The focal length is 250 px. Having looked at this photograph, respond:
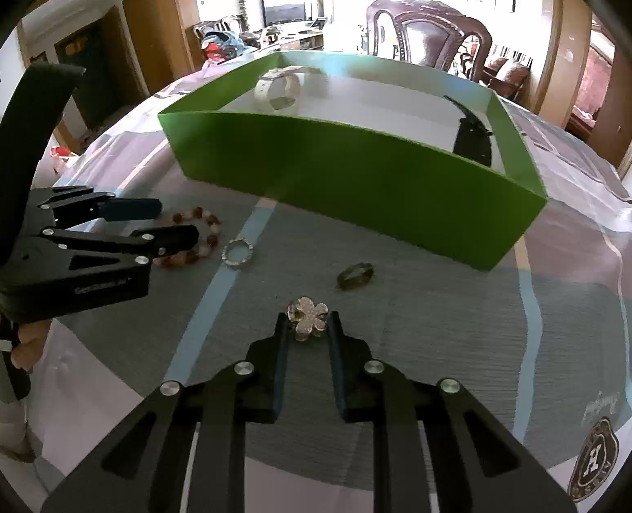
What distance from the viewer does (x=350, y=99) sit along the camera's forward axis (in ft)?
0.90

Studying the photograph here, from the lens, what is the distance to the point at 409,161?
0.11m

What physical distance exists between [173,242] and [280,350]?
102 mm

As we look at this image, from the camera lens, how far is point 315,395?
113mm

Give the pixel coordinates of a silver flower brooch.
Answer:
[307,313]

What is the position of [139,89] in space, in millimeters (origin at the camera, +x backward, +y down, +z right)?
(-2494, -2618, -2717)

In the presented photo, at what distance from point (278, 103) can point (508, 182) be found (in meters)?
0.24

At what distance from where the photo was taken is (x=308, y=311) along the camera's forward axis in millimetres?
129

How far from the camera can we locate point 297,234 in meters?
0.17

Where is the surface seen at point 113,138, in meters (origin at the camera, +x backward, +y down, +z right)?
(-0.315, -0.224, -0.380)

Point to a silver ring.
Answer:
[237, 253]

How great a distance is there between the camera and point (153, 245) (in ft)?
0.41

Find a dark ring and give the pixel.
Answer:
[355, 275]

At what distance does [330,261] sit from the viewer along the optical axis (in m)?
0.16

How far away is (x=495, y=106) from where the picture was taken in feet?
0.57

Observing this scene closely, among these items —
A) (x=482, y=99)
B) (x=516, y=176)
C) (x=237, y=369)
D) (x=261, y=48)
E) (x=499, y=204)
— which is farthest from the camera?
(x=261, y=48)

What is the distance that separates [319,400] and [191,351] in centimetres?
7.7

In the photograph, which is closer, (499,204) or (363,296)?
(499,204)

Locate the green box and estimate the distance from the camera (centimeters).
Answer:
(354, 175), 13.5 centimeters

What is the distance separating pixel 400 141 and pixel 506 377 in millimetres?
149

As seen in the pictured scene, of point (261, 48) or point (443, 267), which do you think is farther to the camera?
point (261, 48)
